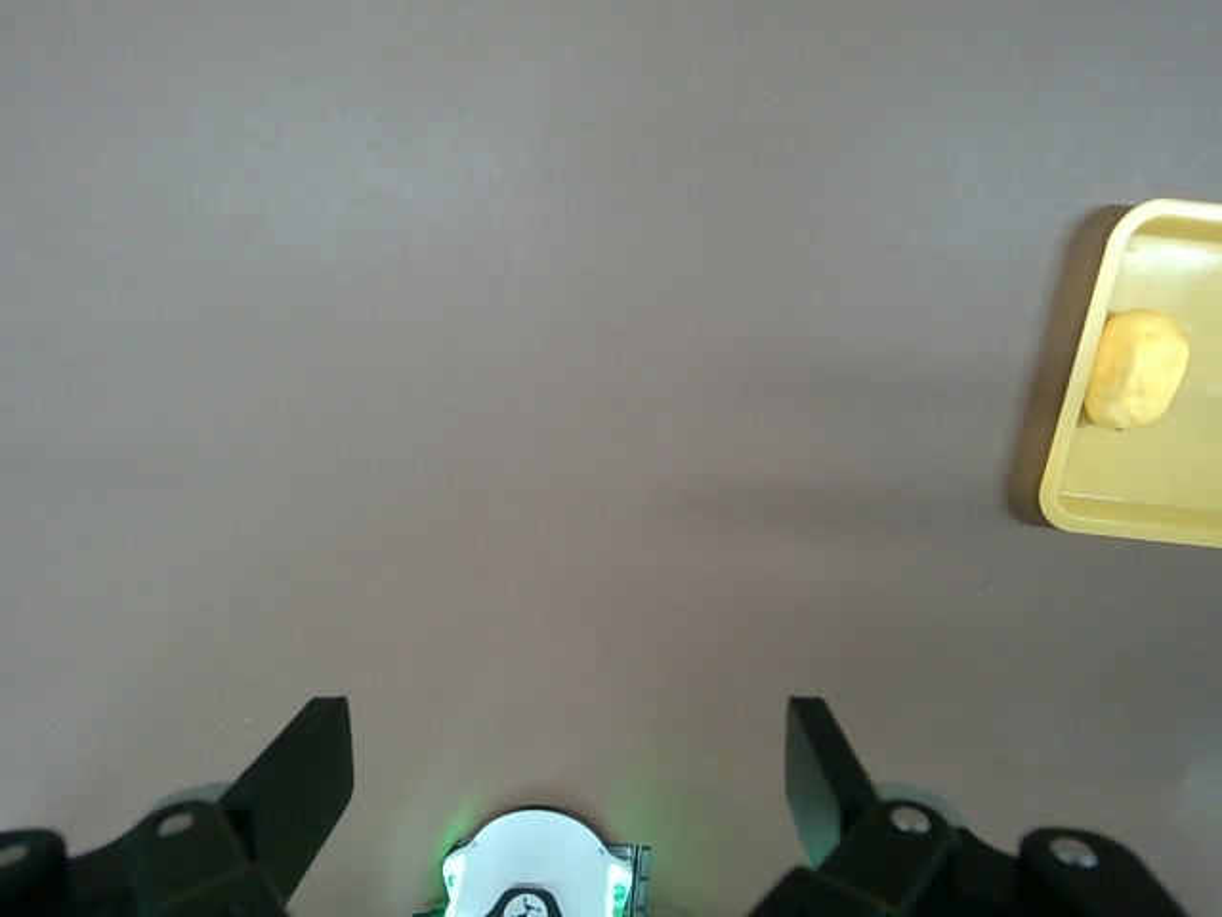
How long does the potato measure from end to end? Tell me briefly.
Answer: 3.7 inches, roughly.
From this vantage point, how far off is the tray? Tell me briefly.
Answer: I'd estimate 24.6 inches.
